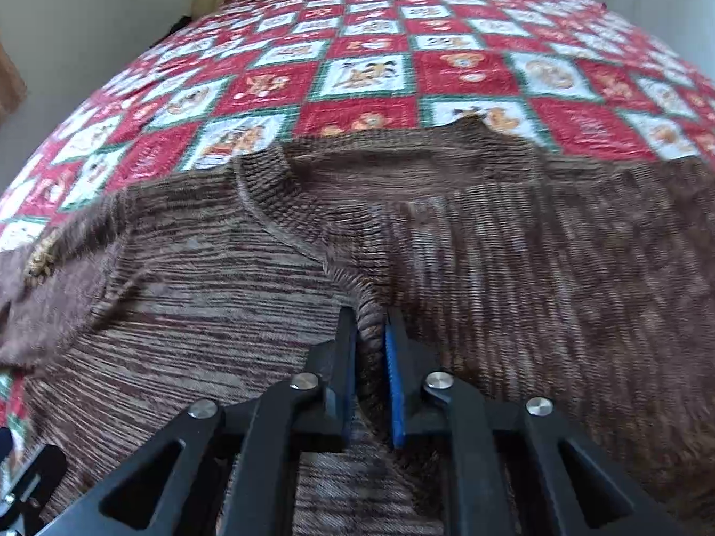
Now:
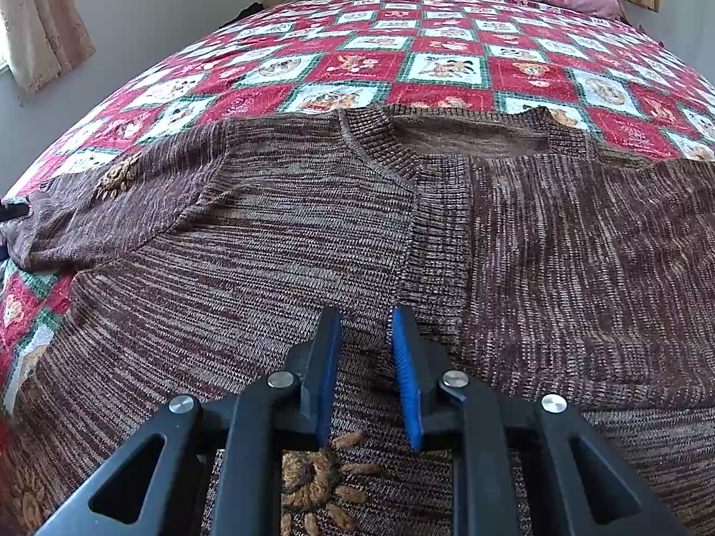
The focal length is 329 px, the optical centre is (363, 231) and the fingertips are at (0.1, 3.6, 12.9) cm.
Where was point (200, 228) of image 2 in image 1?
[113, 325]
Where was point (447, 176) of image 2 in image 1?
[360, 235]
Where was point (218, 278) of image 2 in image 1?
[135, 386]
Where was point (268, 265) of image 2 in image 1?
[175, 370]
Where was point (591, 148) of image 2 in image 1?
[537, 163]
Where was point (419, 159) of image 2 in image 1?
[326, 214]
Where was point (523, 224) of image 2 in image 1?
[452, 297]
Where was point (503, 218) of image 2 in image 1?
[427, 292]
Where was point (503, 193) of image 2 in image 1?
[426, 254]
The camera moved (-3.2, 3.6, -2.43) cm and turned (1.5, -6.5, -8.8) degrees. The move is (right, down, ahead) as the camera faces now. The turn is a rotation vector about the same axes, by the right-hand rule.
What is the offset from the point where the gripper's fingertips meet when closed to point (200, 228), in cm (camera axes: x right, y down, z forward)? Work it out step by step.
Same point in image 1: (113, 325)
Lens distortion: too large to triangulate
Depth ≈ 17.0 cm
Right of the camera ≈ -9.2 cm
Down from the camera ≈ -0.2 cm
From the fingertips = (right, down, depth) - fingertips = (-9.2, -0.2, 17.0) - (0.1, 3.6, 12.9) = (-9.3, -3.8, 4.1) cm
Between the fingers? no
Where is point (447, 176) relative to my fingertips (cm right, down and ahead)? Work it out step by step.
Same point in image 1: (360, 235)
Lens distortion: small
Corrected for the turn = (360, 235) rotated by (-1.5, 6.5, 8.8) degrees = (396, 246)
Parallax in y = 246 - 176 = 70 px
Pixels from centre = 246 - 231 = 15 px
Depth = (focal length * move down - pixels from centre * move ahead) / parallax = (329 * 3.6 - 15 * (-2.43)) / 70 = (1184.4 - (-36.45)) / 70 = 1220.85 / 70 = 17.4 cm
Right of the camera ≈ 4.6 cm
Down from the camera ≈ -3.0 cm
From the fingertips = (right, down, depth) - fingertips = (4.6, -3.0, 17.4) - (0.1, 3.6, 12.9) = (4.5, -6.6, 4.5) cm
Between the fingers? no
